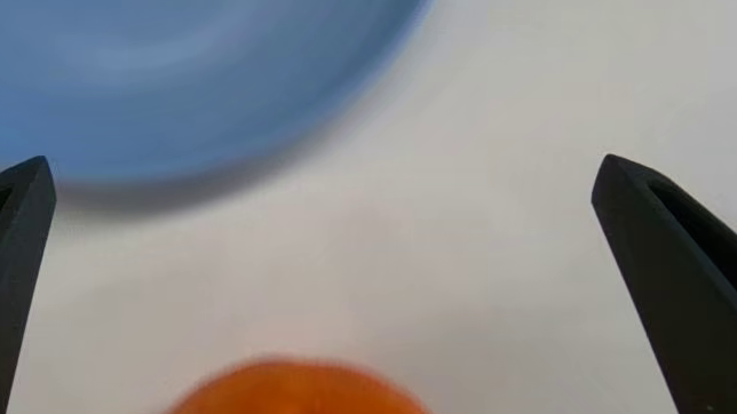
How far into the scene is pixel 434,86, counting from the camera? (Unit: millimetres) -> 231 millimetres
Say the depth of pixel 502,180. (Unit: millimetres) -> 231 millimetres
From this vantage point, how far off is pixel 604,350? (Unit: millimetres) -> 229 millimetres
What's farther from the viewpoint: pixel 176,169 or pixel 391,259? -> pixel 391,259
